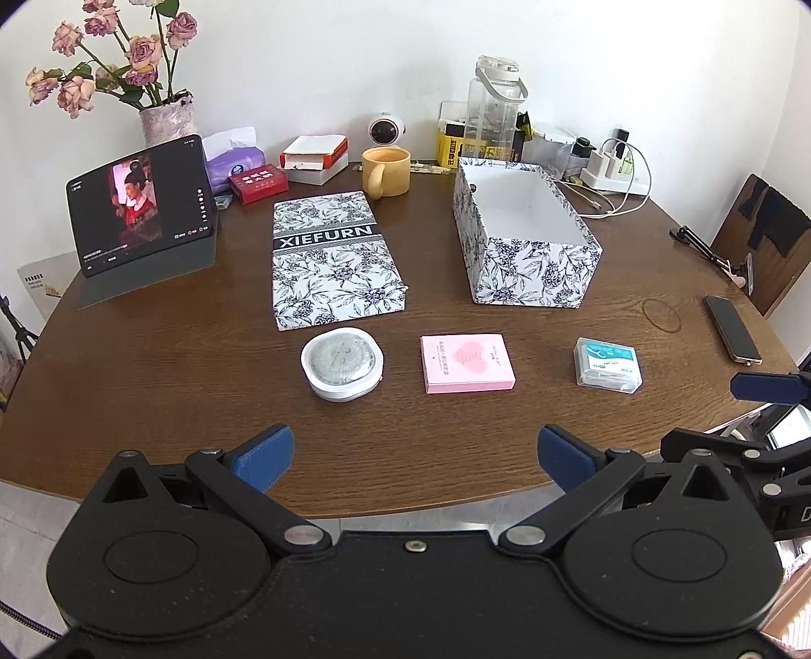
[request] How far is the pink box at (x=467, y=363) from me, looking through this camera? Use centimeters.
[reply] 39.0 centimeters
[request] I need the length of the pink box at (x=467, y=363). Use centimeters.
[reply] 9.4 centimeters
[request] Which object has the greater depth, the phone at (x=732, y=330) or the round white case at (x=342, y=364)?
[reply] the phone
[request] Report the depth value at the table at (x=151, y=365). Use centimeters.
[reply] 38.4 centimeters
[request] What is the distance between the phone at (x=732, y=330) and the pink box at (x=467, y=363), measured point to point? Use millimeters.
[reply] 486 millimeters
